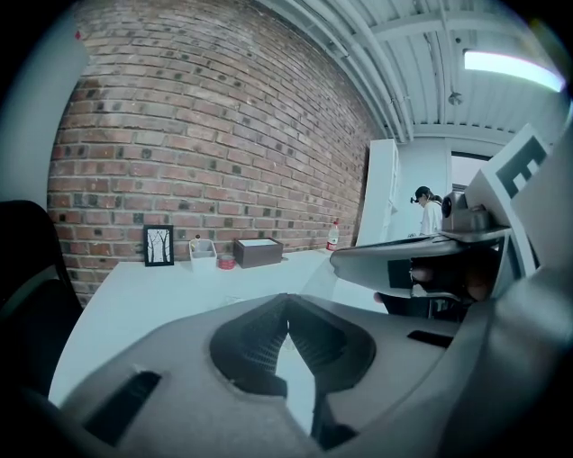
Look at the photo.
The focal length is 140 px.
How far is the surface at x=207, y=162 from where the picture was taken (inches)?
17.8 in
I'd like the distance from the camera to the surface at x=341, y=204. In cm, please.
110.6 cm
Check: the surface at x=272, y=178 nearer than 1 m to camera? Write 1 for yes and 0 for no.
1
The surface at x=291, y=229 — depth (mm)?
801 mm
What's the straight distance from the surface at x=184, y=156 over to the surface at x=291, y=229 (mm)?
634 mm
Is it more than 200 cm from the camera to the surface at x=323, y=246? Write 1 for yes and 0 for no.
0
